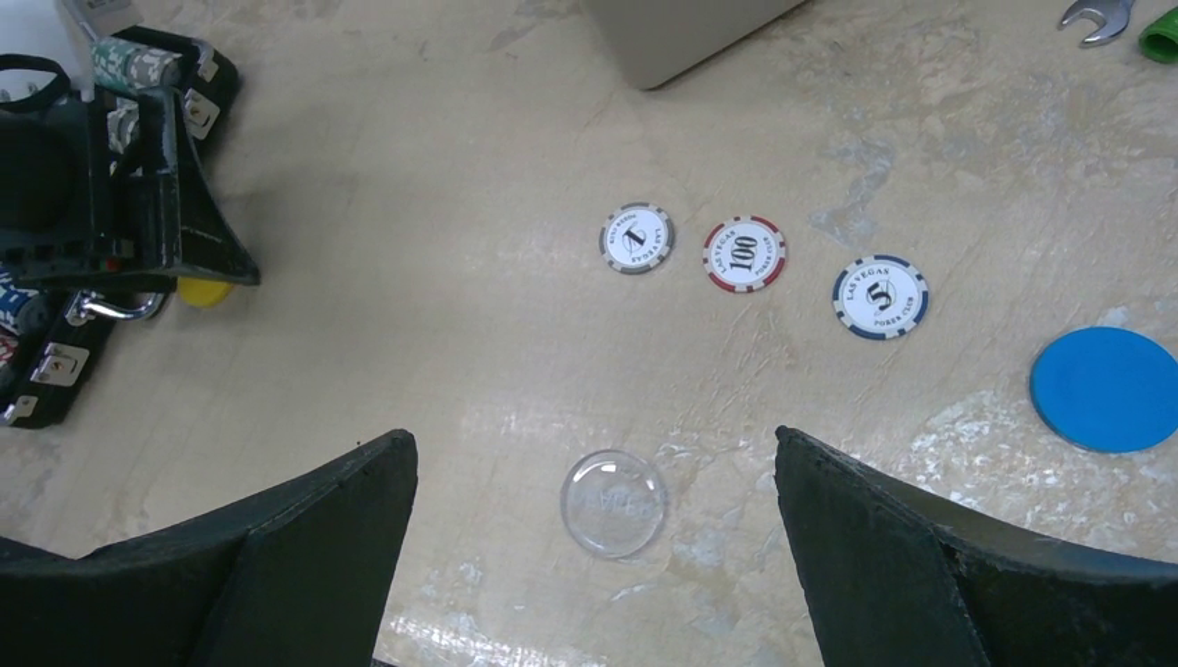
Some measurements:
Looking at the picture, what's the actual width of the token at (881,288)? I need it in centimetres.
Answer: 3.9 cm
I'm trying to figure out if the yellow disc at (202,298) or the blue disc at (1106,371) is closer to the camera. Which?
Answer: The blue disc
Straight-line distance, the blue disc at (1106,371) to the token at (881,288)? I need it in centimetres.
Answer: 9.0 cm
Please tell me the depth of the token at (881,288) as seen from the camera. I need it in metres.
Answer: 0.274 m
